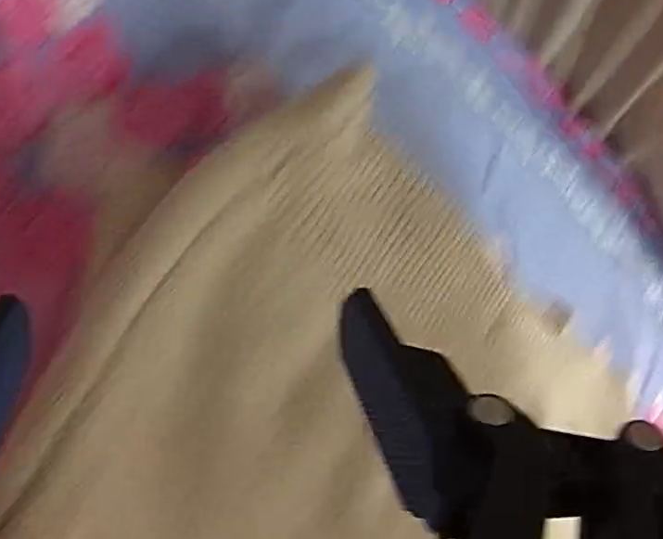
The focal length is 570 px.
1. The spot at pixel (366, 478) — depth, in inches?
approximately 9.9 inches
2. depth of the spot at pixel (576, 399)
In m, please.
approximately 0.397 meters
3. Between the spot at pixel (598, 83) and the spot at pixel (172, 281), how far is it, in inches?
approximately 15.7 inches
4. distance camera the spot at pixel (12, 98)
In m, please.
approximately 0.189 meters
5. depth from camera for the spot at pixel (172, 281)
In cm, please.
approximately 20.4 centimeters
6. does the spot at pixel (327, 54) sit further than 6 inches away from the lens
yep
